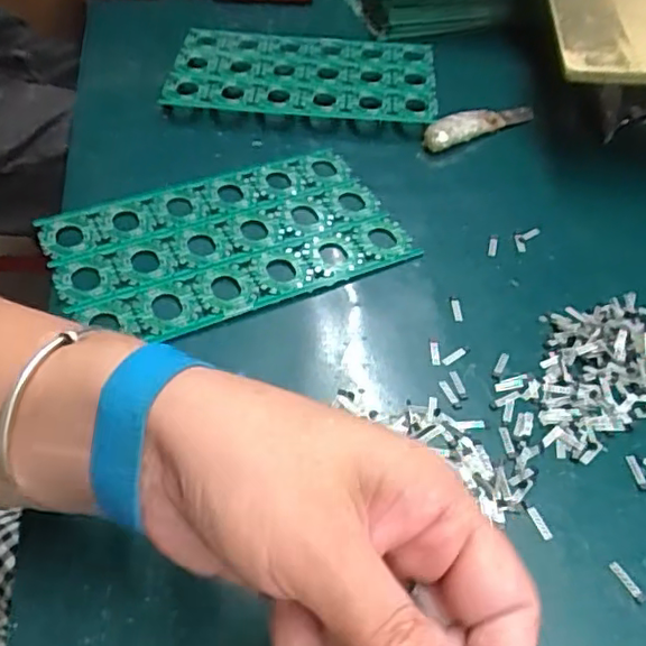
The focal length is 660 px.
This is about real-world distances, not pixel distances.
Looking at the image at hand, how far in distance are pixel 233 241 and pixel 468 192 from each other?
0.17 m

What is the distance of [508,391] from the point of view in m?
0.34

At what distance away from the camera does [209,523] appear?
17.6 cm

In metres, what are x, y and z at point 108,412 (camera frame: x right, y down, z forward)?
(-0.062, 0.026, 0.191)

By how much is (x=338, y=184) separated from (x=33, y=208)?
397 millimetres

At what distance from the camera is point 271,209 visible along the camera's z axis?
0.43 metres

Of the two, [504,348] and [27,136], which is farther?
[27,136]

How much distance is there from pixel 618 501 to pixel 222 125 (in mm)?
363

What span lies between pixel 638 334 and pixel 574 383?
4.8 centimetres

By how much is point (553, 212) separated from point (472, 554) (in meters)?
0.32

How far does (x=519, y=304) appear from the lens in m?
0.38

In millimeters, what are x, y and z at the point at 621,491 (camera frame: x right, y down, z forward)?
(136, 77, 299)

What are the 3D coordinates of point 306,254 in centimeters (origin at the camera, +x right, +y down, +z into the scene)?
(-1.0, -4.2, 39.9)

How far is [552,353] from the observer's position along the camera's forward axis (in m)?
0.35

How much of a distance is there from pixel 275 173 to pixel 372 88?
5.37 inches

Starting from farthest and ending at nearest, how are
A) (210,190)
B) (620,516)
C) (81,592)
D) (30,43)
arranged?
(30,43) > (210,190) > (620,516) > (81,592)

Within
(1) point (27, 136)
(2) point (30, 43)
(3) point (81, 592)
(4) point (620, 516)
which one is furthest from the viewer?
(2) point (30, 43)

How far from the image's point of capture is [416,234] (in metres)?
0.42

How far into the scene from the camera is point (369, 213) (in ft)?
1.42

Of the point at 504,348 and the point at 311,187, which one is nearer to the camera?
the point at 504,348

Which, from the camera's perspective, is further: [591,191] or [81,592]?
[591,191]

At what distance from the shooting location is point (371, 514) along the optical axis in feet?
0.59

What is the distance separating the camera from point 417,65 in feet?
1.84
